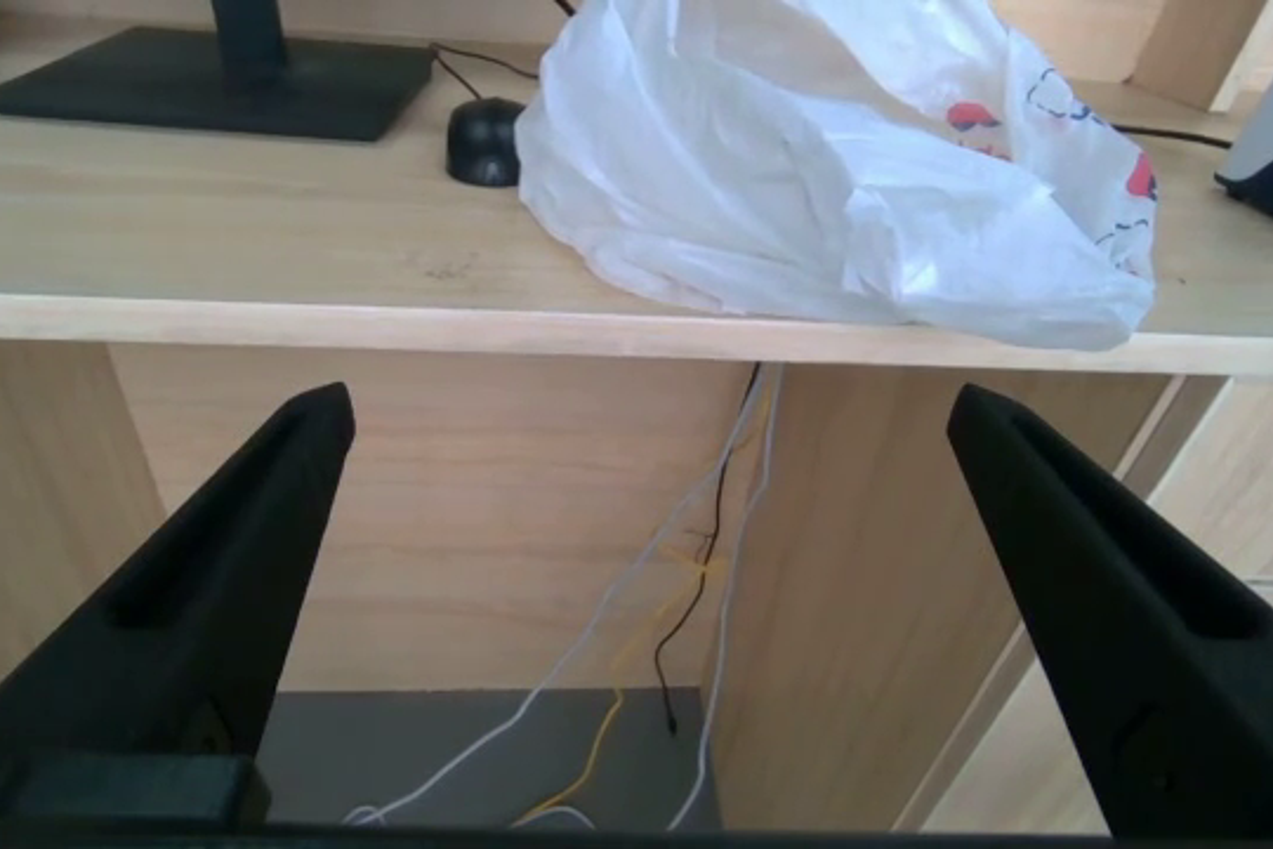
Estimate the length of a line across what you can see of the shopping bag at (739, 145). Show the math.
Real span ≈ 32.9 cm
Edge pixels: (453, 116), (1159, 189)
Apparent span = √((1159 − 453)² + (189 − 116)²) = 710 px
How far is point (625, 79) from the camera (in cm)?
30.4
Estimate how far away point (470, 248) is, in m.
0.341
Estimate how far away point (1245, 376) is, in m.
0.348
